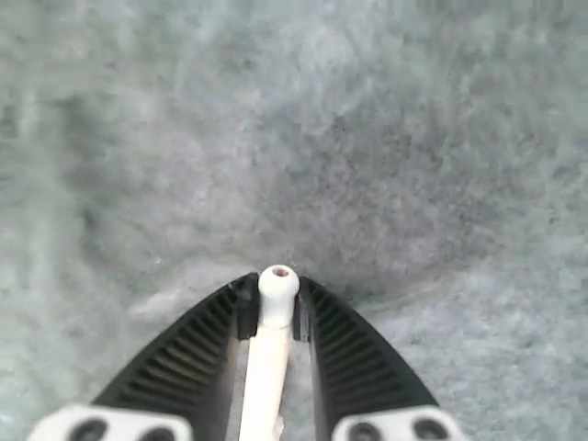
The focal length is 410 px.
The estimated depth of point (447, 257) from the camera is 139 mm.
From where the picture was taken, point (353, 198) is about 137 mm away.
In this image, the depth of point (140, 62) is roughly 130 mm.
